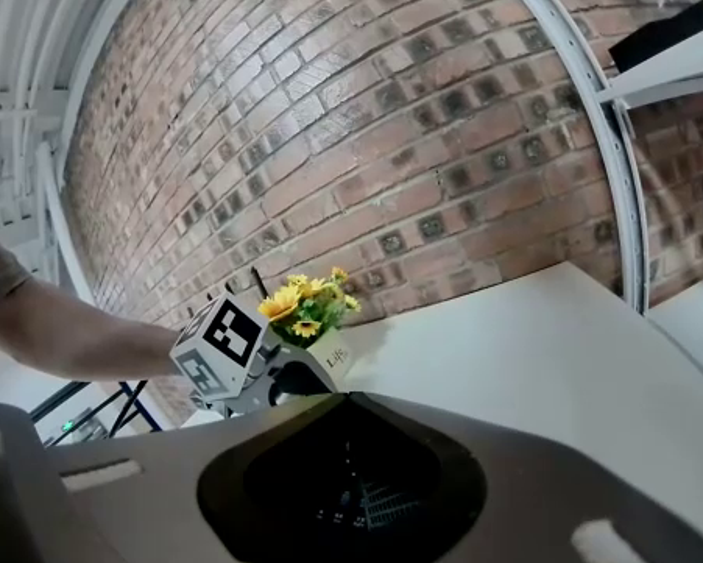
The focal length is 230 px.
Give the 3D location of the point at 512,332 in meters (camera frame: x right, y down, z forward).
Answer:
(0.214, 0.069, 0.277)

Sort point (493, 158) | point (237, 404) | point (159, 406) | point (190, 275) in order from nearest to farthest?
1. point (237, 404)
2. point (493, 158)
3. point (190, 275)
4. point (159, 406)

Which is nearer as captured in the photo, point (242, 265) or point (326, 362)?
point (326, 362)

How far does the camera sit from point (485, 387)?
225 millimetres

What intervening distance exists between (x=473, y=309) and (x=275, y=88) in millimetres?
583

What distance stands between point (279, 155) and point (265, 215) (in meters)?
0.141

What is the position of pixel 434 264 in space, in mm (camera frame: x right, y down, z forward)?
(157, -32, 432)

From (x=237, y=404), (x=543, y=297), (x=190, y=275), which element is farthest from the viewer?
(x=190, y=275)

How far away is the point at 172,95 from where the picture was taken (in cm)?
47.1

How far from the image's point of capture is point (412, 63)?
1.014ft

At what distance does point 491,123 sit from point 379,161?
8.05 inches

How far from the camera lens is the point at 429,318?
1.377 ft

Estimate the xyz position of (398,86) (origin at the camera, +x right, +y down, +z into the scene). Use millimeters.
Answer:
(82, -338, 333)

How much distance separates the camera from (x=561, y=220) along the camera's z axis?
0.325 metres

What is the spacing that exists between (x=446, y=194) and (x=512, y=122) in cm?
16.9

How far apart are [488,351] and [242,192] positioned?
22.97 inches

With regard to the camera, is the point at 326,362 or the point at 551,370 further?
the point at 326,362

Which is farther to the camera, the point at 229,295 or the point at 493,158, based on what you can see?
the point at 493,158

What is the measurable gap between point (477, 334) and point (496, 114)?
355 mm

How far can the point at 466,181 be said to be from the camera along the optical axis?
14.21 inches

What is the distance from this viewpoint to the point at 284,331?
1.104 feet

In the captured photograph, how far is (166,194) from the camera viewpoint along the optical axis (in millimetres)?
603

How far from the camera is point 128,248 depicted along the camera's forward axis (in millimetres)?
804
